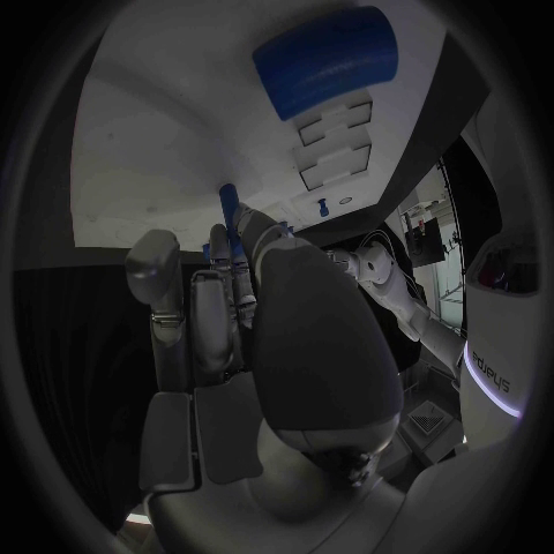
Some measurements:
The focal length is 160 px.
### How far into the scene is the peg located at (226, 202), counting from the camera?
Approximately 12.4 cm.

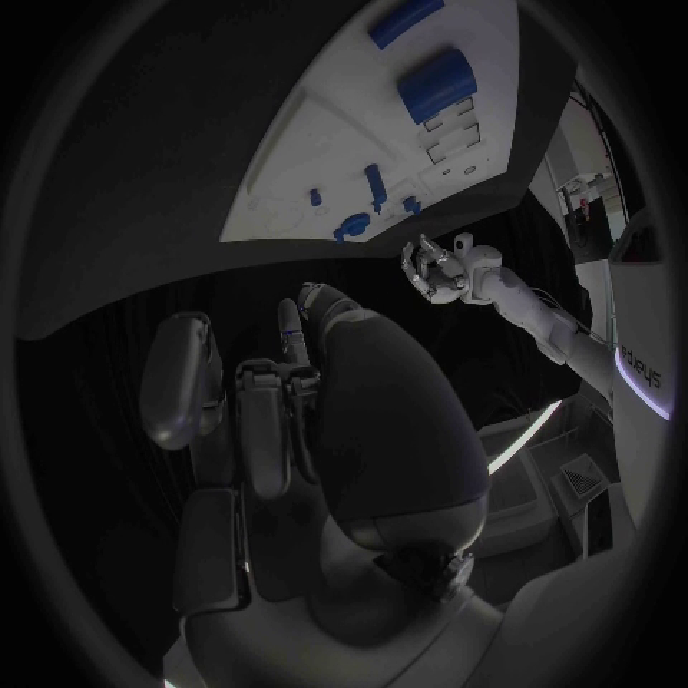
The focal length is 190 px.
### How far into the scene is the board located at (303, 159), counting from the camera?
Approximately 14.7 cm.

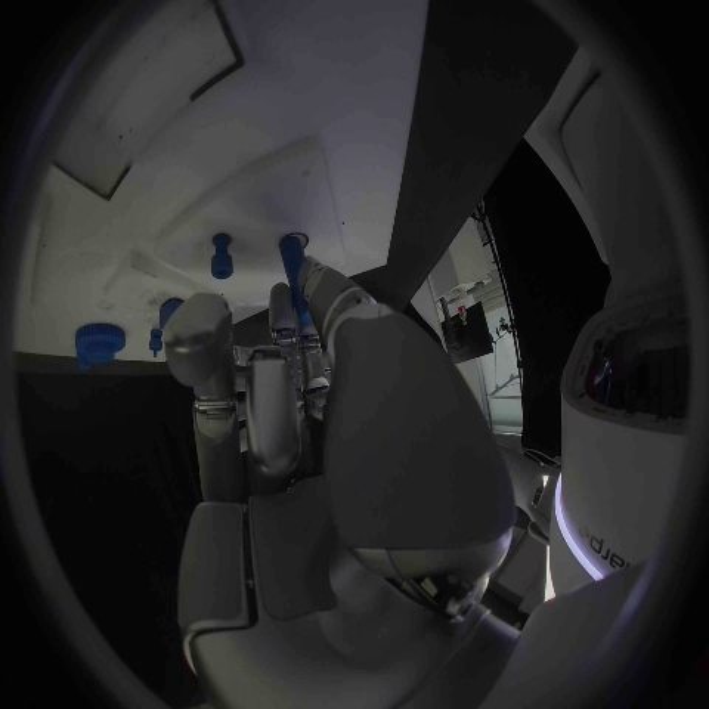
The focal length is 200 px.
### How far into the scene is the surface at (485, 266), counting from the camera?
Approximately 137.7 cm.

